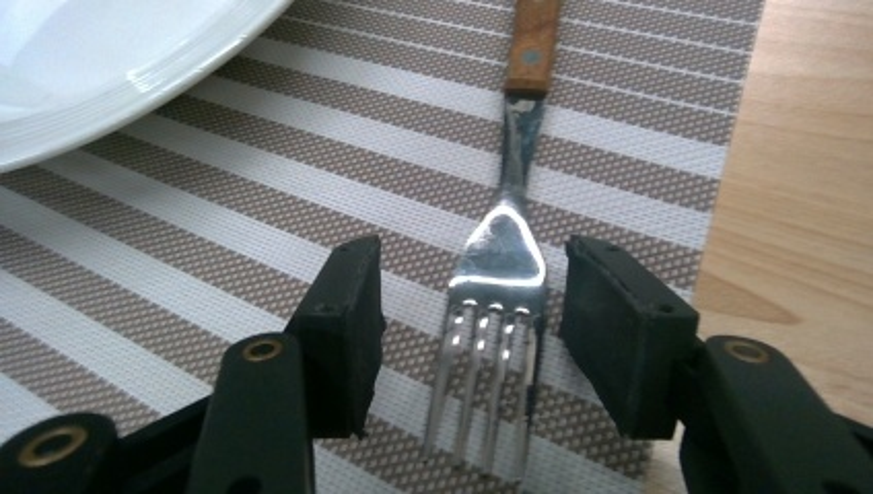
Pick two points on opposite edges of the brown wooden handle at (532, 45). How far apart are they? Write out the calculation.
Actual size ≈ 1.3 cm
Endpoints: (512, 43), (555, 49)
Apparent size = √((555 − 512)² + (49 − 43)²) = 43 px
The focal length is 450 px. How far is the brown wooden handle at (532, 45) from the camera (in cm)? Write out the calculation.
Distance = focal length × actual size / apparent size = 450 × 1.3 / 43 = 13.6 cm
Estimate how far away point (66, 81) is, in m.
0.161
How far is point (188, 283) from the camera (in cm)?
12.6
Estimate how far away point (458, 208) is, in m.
0.124
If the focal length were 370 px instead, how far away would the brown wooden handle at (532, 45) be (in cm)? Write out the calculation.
Distance = focal length × actual size / apparent size = 370 × 1.3 / 43 = 11.2 cm
